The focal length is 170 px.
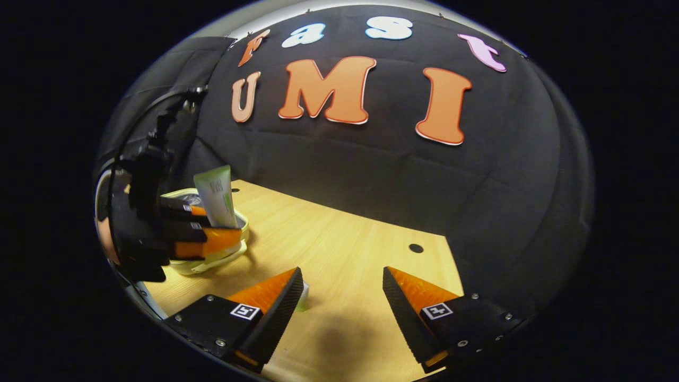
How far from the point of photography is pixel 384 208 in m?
0.633

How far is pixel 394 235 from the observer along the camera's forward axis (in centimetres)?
57.0

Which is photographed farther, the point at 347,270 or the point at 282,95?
the point at 282,95

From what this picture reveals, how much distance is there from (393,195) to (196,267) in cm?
63.5

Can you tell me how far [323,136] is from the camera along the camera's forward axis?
1.850 feet

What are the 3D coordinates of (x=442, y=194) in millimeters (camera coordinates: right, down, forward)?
(363, -53, 531)

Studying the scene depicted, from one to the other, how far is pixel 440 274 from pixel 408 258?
0.368ft

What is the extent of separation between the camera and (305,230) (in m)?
0.532

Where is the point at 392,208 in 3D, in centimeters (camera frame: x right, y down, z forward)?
(20.1, 0.3, 62.4)

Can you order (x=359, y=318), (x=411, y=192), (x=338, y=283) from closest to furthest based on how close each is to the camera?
1. (x=359, y=318)
2. (x=338, y=283)
3. (x=411, y=192)

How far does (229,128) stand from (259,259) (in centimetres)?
75.9

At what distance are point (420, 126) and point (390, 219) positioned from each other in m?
0.397

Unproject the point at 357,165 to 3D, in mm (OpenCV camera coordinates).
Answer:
(67, -164, 583)

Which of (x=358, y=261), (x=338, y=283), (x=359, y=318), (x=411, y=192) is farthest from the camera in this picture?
(x=411, y=192)

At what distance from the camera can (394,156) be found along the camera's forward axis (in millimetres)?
528

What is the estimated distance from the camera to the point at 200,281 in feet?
0.813

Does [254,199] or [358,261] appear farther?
[254,199]

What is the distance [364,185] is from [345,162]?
0.379 ft

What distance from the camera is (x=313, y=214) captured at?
2.073 ft

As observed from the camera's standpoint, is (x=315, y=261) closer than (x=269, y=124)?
Yes

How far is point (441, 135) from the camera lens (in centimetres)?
43.9

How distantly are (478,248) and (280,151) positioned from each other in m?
0.918

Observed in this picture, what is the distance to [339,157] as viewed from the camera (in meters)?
0.588
